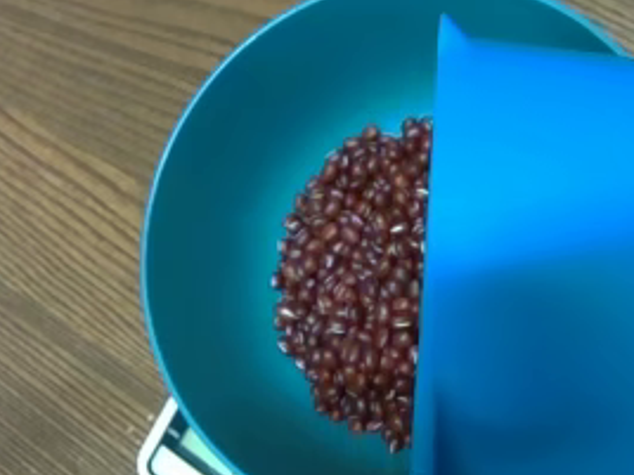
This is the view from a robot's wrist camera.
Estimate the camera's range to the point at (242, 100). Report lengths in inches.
10 in
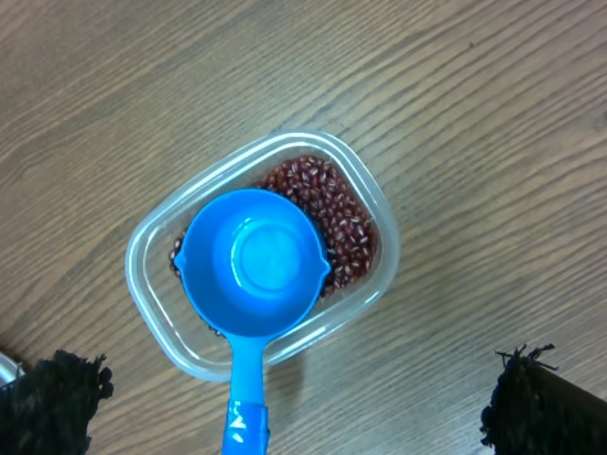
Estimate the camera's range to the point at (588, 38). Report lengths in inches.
11 in
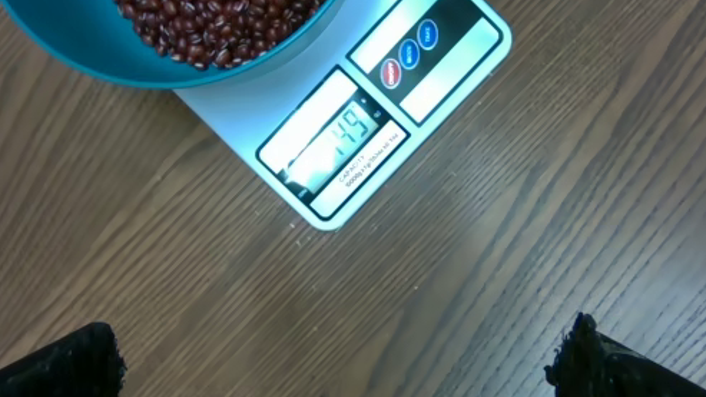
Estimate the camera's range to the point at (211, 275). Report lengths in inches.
11 in
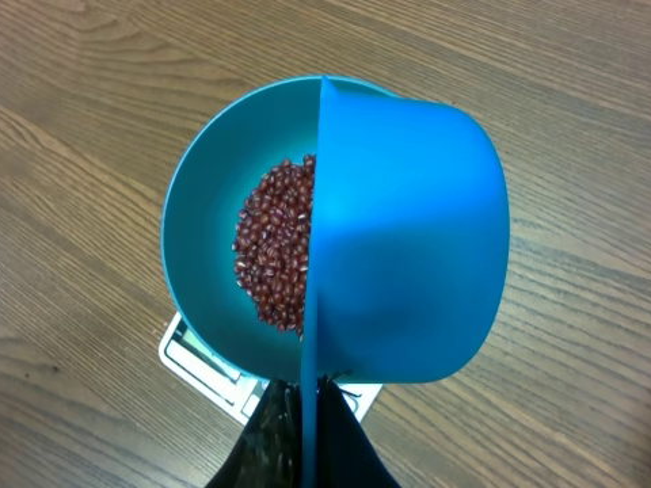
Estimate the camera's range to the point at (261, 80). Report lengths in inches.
14 in
